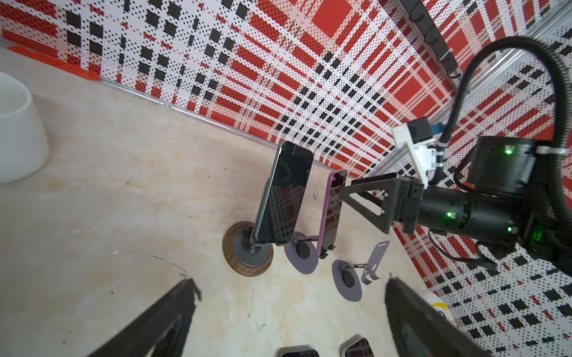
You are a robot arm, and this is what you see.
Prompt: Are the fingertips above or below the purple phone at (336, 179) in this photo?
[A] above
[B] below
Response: B

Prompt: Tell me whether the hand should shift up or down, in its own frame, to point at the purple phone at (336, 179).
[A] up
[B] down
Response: B

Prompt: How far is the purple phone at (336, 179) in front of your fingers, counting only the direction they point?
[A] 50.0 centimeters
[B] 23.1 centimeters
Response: B

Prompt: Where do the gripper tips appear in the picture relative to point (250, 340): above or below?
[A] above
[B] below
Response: A

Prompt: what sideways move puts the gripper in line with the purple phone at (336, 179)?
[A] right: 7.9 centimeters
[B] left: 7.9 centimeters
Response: A

